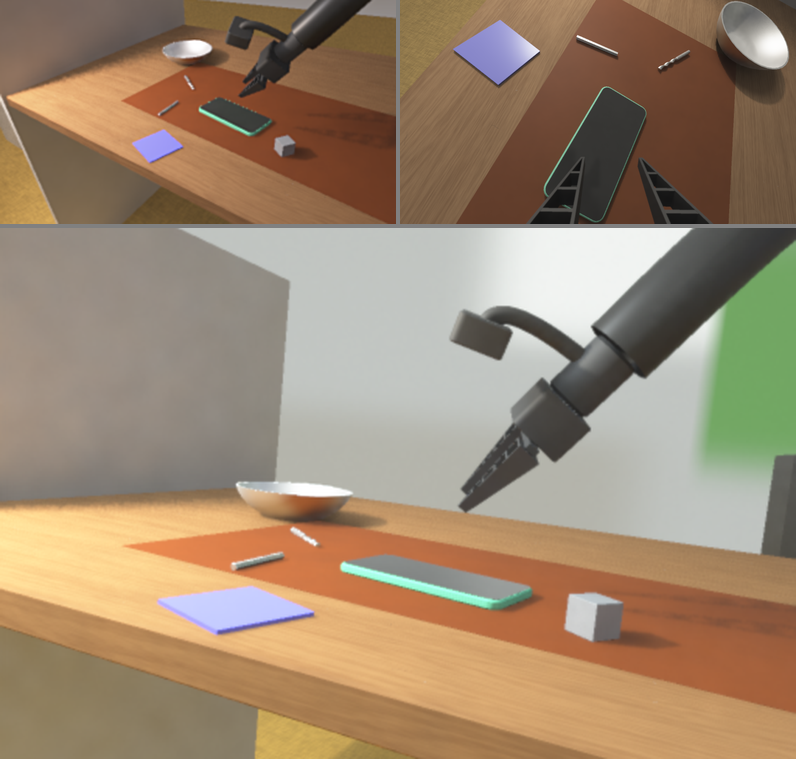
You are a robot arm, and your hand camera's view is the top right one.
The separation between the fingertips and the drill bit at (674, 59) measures 24 cm.
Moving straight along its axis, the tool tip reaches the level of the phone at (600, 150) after 6 cm.
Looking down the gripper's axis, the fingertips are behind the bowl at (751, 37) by 28 cm.
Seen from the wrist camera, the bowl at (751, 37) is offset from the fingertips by 33 cm to the right.
